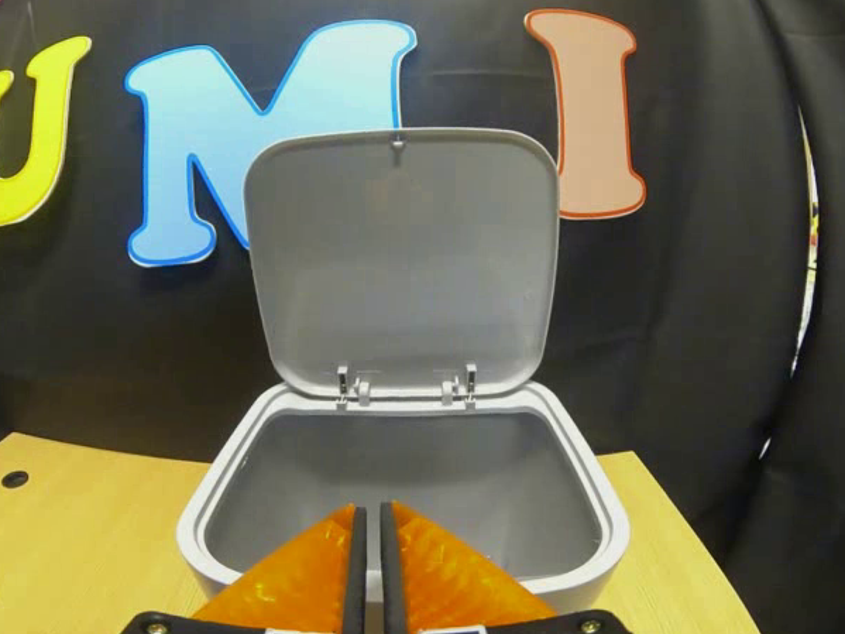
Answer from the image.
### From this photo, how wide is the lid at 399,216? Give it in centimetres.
approximately 17.7 centimetres

